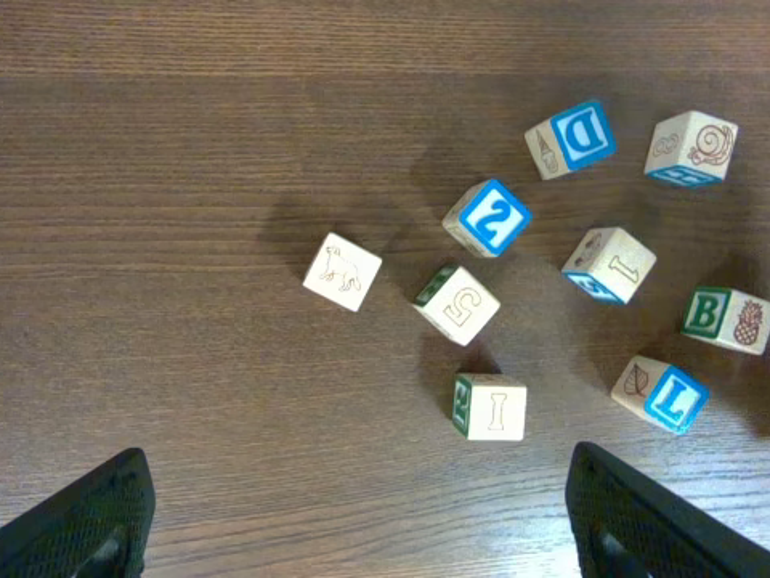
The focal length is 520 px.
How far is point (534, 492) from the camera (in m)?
0.313
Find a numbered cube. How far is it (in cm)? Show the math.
Location: (456, 304)
Opposite edges: (435, 327), (477, 280)
Size in pixels = sqrt((477 - 435)^2 + (327 - 280)^2) = 63 px
Real size ≈ 3.2 cm
Distance from the camera = focal length * real size / size in pixels = 520 * 3.2 / 63 = 26.4 cm
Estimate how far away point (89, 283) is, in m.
0.275
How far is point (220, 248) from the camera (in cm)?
28.3
